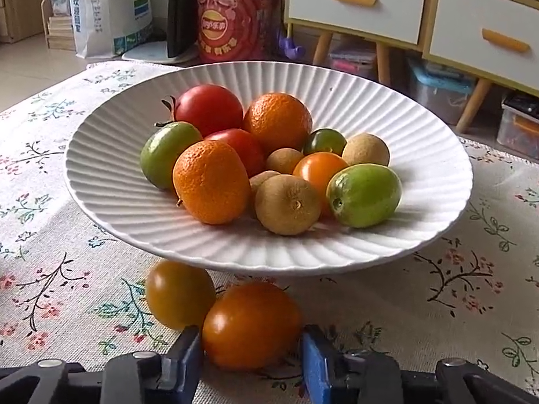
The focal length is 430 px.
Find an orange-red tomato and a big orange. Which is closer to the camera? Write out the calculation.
Orange-red tomato: at (252, 326), depth ≈ 14.4 cm
Big orange: at (212, 182), depth ≈ 17.1 cm
Comparison: 14.4 < 17.1
Answer: orange-red tomato
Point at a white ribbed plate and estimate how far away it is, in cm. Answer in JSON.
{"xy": [417, 236], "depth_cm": 15.4}
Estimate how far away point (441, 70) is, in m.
0.981
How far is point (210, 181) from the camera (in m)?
0.171
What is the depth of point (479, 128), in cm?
102.9
